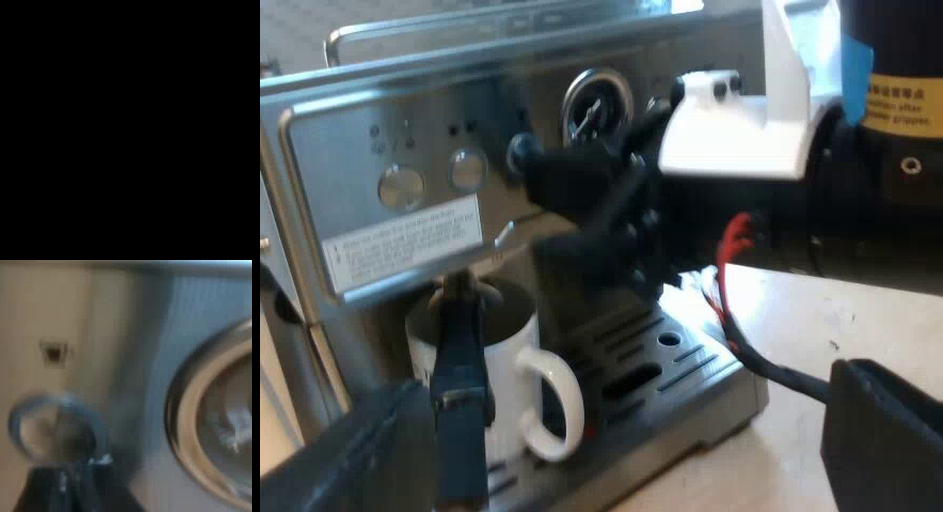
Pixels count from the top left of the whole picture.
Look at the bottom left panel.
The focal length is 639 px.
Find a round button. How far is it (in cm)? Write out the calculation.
Pixel: (54, 425)
Edge pixels: (7, 430), (105, 430)
Apparent size = 105 - 7 = 98 px
Actual size: about 2.0 cm
Distance = focal length * actual size / apparent size = 639 * 2.0 / 98 = 13.0 cm
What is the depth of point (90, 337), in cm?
11.4
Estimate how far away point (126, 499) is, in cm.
10.0
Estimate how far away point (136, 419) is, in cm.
12.2
